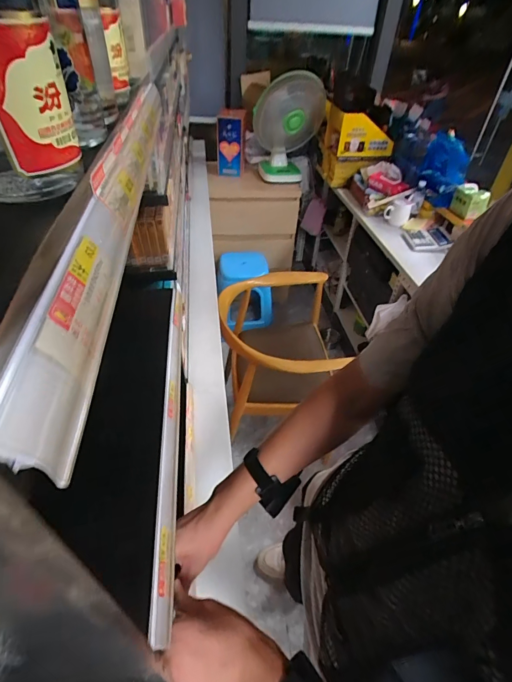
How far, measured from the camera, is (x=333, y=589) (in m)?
0.38

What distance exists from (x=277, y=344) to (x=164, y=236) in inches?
38.80

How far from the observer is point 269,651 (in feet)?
1.22

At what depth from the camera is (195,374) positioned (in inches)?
36.15

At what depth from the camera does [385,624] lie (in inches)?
11.71

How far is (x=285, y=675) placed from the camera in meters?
0.35

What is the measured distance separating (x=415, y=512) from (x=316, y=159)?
192.7 centimetres

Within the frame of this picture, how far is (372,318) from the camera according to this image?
1.52 metres

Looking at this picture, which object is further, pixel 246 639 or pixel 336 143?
pixel 336 143

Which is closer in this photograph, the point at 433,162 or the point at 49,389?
the point at 49,389

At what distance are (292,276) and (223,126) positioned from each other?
2.405 ft

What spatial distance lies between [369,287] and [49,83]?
1533 mm

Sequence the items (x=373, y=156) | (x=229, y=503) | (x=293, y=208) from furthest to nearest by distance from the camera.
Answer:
(x=293, y=208), (x=373, y=156), (x=229, y=503)

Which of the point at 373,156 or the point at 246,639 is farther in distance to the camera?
the point at 373,156

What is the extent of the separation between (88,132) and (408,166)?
161.2cm

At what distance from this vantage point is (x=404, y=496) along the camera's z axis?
1.035ft

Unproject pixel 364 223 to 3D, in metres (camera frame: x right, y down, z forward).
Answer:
(0.478, -0.518, 1.587)

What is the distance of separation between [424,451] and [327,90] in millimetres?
1850

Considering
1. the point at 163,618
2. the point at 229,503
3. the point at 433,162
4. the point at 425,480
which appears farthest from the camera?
the point at 433,162

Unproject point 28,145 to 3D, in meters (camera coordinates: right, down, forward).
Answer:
(-0.122, -0.105, 0.193)

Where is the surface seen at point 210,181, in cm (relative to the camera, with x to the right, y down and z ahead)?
(-21.7, -75.3, 170.7)

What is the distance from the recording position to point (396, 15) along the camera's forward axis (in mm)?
1872

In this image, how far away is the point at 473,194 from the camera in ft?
4.45
